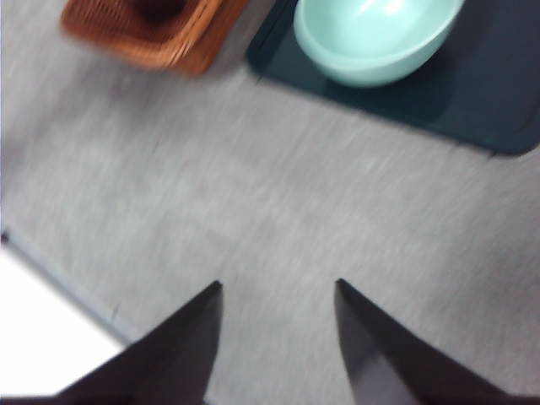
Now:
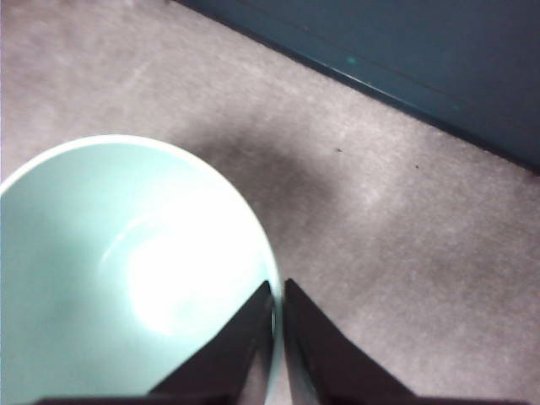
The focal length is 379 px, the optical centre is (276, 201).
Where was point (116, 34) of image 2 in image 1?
[230, 101]
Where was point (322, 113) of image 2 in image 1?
[341, 127]
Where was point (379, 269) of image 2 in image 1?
[375, 201]
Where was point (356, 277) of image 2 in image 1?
[362, 207]
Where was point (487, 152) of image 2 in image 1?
[430, 136]
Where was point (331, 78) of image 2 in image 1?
[344, 110]
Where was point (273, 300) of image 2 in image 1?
on the gripper
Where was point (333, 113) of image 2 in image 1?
[346, 126]
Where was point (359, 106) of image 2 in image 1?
[360, 122]
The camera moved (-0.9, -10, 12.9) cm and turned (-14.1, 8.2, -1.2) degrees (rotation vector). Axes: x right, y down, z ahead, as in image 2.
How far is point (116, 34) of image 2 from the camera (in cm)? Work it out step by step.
Same point in image 1: (230, 101)
Lens distortion: small
With the camera's turn undone = (230, 101) rotated by (14.1, -8.2, 1.2) degrees = (169, -15)
Disparity in x = 169 - 116 = 53 px
Pixels from centre = 169 - 276 = -107 px
Depth = (focal length * move right - pixels from centre * move ahead) / disparity = (379 * (-0.9) - (-107) * 12.9) / 53 = (-341.1 - (-1380.3)) / 53 = 1039.2 / 53 = 19.6 cm
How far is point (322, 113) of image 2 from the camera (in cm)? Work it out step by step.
Same point in image 1: (341, 127)
Lens distortion: small
With the camera's turn undone = (341, 127) rotated by (14.1, -8.2, 1.2) degrees = (292, 26)
Disparity in y = 26 - 113 = -87 px
Pixels from centre = 26 - 201 = -175 px
Depth = (focal length * move down - pixels from centre * move ahead) / disparity = (379 * (-10) - (-175) * 12.9) / (-87) = (-3790 - (-2257.5)) / (-87) = -1532.5 / (-87) = 17.6 cm
